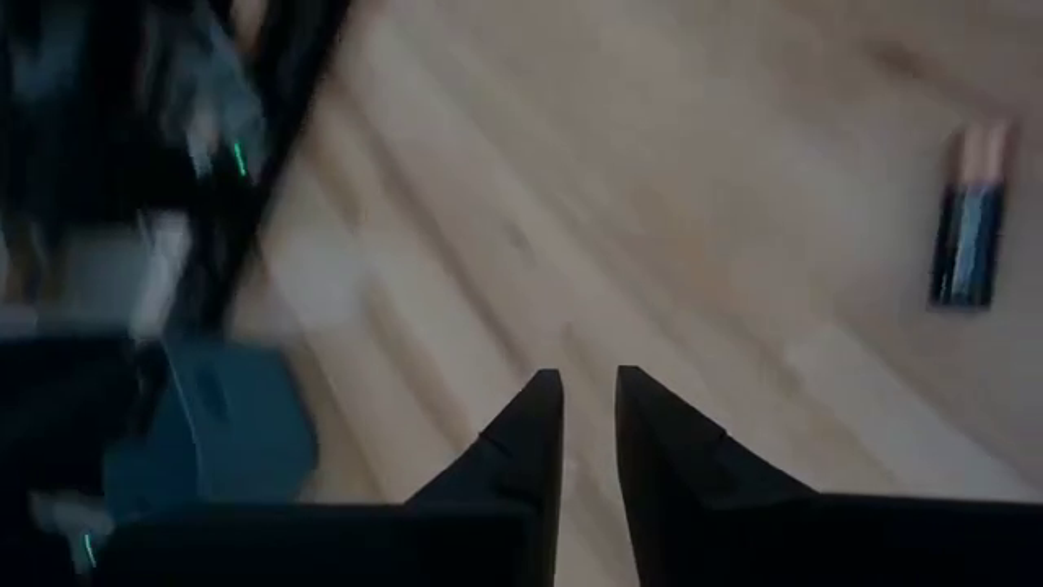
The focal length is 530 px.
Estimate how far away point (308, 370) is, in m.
0.392
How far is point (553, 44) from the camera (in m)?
0.242
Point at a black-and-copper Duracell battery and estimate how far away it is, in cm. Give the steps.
Position in the image: (975, 193)
Edge pixels: (959, 307), (982, 124)
Size in pixels = √((982 - 959)² + (307 - 124)²) = 184 px
Physical size ≈ 5.1 cm
Distance = focal length × physical size / size in pixels = 530 × 5.1 / 184 = 14.7 cm
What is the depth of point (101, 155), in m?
0.325
